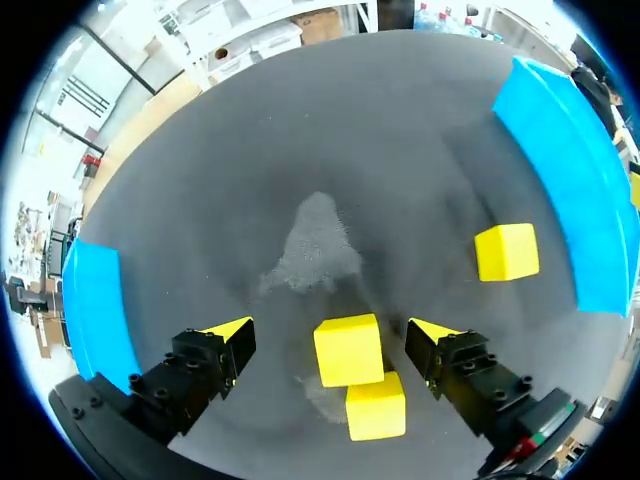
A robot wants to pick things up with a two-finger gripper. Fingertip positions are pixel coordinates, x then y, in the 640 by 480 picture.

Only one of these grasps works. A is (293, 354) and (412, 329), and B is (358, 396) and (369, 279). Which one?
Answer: A

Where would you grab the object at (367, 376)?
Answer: [[306, 347], [398, 338]]

